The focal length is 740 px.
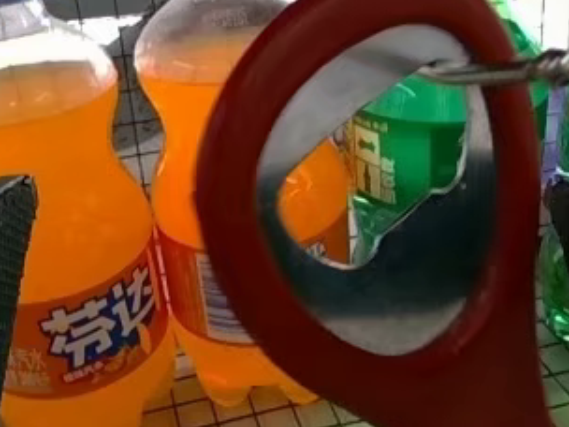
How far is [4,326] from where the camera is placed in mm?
87

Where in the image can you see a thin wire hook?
(500,68)

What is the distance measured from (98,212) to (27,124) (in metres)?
0.038

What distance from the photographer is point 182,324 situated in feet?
0.841

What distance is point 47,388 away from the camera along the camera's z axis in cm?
23.5

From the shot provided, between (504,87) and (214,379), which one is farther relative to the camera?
(214,379)

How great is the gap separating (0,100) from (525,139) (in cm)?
14.9

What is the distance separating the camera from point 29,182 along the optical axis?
0.101 metres

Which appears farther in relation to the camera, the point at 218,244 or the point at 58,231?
the point at 58,231

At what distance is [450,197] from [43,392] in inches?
7.24

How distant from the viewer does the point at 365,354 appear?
0.085 metres

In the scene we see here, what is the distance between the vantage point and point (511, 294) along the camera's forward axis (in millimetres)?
84

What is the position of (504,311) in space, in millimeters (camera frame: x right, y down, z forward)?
(24, 11, 84)

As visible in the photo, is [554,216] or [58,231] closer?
[554,216]

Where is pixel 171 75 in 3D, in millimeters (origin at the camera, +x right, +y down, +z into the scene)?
(-33, -40, 211)

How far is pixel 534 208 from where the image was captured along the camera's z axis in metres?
0.082

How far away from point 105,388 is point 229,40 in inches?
4.72

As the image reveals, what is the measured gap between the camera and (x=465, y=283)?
86mm

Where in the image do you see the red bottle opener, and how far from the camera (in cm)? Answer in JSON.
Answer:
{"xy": [379, 259], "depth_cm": 9.0}

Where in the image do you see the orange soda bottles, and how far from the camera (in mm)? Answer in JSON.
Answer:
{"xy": [68, 203], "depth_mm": 210}
